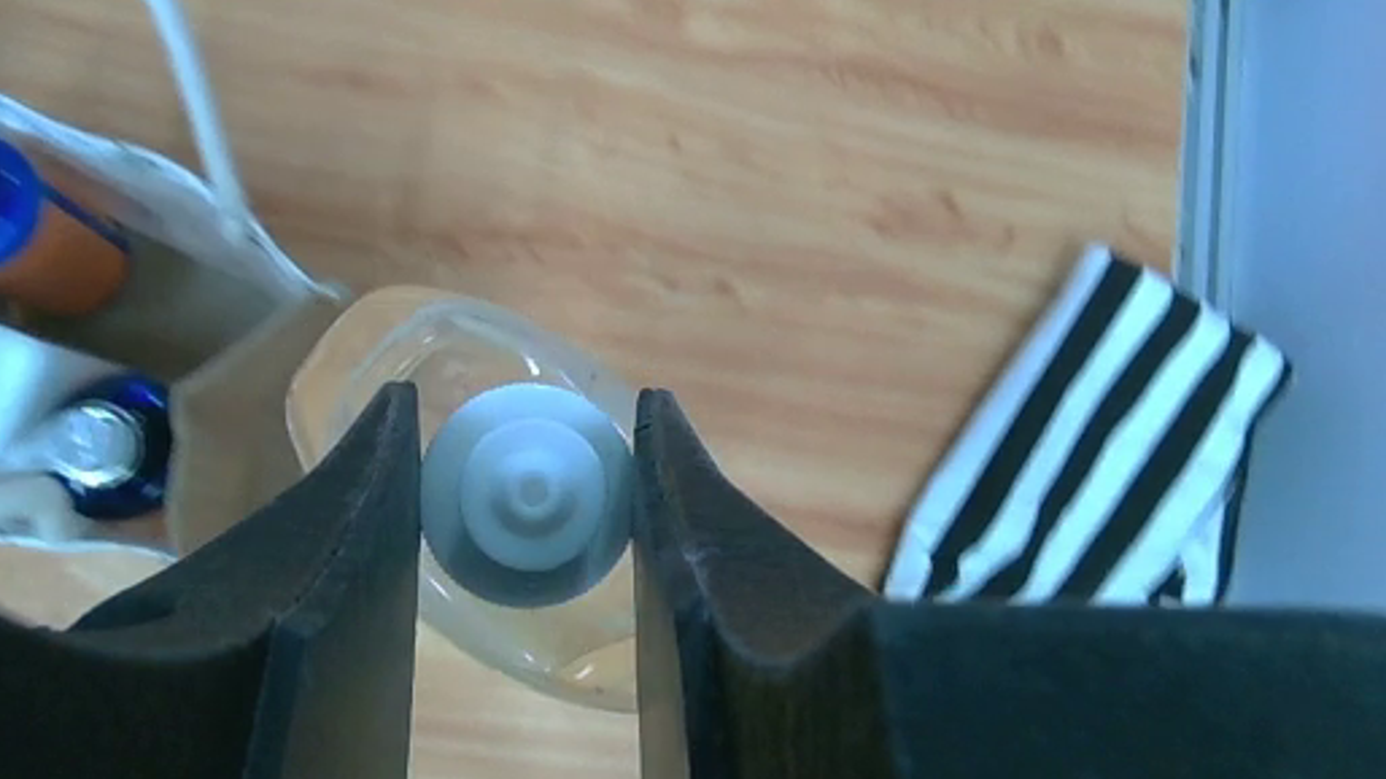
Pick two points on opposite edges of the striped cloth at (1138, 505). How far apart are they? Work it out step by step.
Real span ≈ 16.2 cm
Edges: (979, 406), (1226, 560)
Span in pixels = √((1226 − 979)² + (560 − 406)²) = 291 px
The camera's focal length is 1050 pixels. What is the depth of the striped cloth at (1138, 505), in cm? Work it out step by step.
Distance from the camera = focal length × real span ÷ span in pixels = 1050 × 16.2 ÷ 291 = 58.5 cm
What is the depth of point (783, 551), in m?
0.088
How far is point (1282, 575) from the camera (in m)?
0.563
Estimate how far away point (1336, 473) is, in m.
0.544
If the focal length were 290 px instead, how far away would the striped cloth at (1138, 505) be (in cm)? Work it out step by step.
Distance from the camera = focal length × real span ÷ span in pixels = 290 × 16.2 ÷ 291 = 16.1 cm
